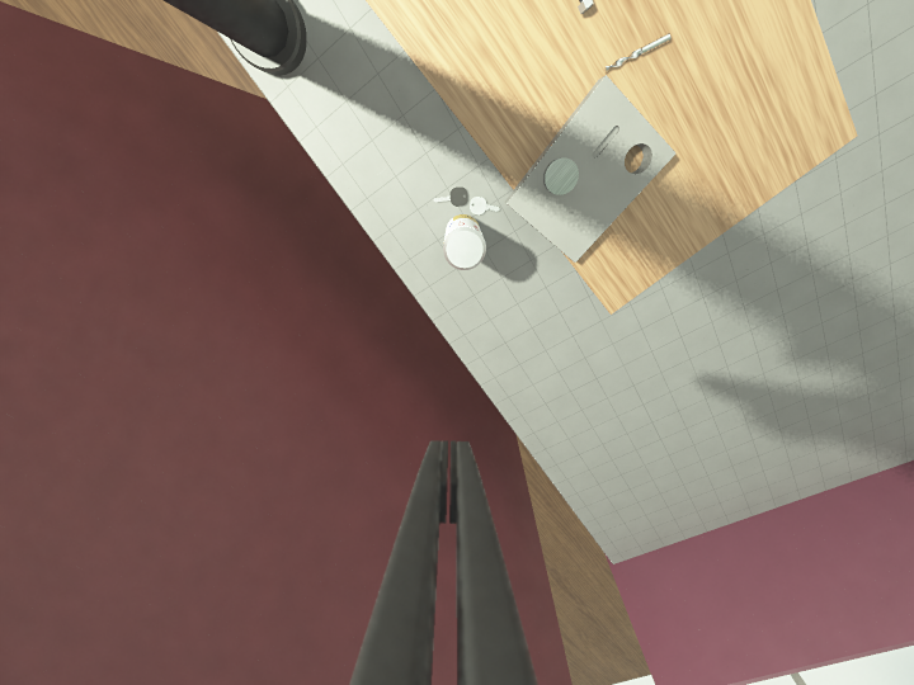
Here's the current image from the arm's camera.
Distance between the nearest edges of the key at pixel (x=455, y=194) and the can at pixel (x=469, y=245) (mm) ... 12
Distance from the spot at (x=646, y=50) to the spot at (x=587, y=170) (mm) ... 148
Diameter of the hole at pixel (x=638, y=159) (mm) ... 37
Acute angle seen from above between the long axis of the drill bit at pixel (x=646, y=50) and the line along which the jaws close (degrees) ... 26
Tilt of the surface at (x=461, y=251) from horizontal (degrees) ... 0
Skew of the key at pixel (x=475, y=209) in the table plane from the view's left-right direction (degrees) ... 10
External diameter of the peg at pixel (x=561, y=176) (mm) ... 46
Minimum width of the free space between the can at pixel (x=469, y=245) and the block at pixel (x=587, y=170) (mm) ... 49
